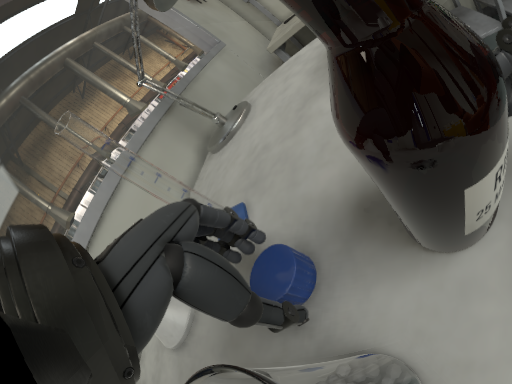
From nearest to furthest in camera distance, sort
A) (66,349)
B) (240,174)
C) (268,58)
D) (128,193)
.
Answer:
(66,349) < (240,174) < (128,193) < (268,58)

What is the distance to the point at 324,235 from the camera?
164 millimetres

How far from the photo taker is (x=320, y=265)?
0.499 feet

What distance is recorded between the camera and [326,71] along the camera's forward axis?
30.7 cm

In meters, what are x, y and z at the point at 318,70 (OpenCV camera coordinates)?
(0.110, -0.215, 0.332)

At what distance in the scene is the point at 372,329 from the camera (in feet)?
0.32

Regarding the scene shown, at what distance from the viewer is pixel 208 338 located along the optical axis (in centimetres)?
19.9

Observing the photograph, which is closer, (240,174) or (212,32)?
(240,174)

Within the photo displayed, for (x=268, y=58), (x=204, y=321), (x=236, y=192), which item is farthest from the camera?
(x=268, y=58)

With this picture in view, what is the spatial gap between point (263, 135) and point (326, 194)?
20.9 centimetres

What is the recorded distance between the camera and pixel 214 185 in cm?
42.3

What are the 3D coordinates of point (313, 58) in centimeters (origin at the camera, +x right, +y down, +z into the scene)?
(12.0, -27.8, 38.3)

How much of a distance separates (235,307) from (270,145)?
27.1 centimetres

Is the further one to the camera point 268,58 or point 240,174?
point 268,58

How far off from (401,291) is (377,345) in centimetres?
3.4

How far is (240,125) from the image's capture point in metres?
0.49

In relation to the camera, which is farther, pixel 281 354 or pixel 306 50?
pixel 306 50

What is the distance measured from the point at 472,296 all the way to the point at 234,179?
0.34m

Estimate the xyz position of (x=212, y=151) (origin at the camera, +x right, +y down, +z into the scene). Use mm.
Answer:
(-111, -103, 541)

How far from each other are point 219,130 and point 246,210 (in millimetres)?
346

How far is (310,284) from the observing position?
0.14 metres

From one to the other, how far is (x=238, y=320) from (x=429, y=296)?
101 millimetres

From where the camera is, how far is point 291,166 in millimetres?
250
